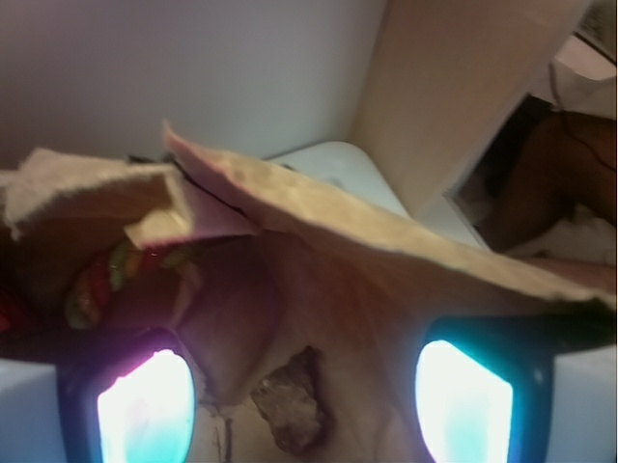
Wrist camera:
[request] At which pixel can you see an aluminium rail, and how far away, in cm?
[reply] not found
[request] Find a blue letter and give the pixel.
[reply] blue letter not found
